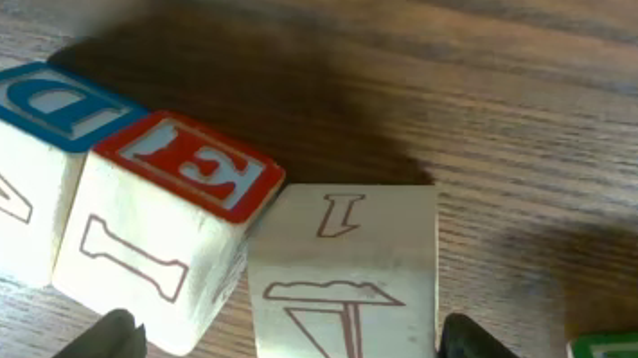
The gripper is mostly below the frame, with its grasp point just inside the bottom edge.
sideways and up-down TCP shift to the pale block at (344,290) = 10mm right, 7mm up
